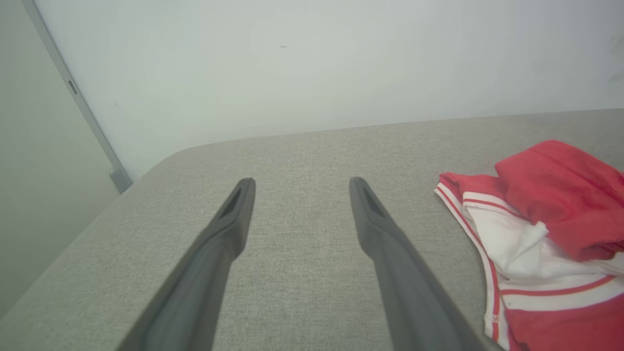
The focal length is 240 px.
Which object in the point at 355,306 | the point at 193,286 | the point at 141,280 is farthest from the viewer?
the point at 141,280

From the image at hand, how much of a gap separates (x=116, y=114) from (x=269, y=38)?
0.540 meters

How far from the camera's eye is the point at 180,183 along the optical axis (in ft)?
1.288

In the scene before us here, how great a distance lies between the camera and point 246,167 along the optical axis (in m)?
0.400

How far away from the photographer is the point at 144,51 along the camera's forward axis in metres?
0.610

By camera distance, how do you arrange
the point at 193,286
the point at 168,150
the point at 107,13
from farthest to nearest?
the point at 168,150, the point at 107,13, the point at 193,286

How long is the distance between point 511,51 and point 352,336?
0.731 metres

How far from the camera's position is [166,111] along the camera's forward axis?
698mm

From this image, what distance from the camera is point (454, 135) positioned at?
408mm

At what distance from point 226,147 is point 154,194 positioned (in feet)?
0.541

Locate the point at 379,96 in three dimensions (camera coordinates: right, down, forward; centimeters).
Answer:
(17.9, -19.4, 63.7)

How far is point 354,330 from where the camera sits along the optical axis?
18.2cm

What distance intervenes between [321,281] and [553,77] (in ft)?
2.615

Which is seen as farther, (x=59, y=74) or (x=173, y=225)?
(x=59, y=74)

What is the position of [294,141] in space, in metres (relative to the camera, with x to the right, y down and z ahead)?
(-0.037, -0.056, 0.484)

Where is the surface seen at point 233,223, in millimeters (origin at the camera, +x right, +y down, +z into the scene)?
(-28, 19, 83)

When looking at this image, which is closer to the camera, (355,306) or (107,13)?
(355,306)

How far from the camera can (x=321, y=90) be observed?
0.637 meters

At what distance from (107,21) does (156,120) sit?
27.2cm

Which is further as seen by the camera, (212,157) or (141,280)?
(212,157)

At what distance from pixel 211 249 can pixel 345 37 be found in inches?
24.15

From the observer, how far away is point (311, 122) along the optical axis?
26.88 inches

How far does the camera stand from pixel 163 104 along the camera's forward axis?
68.6cm
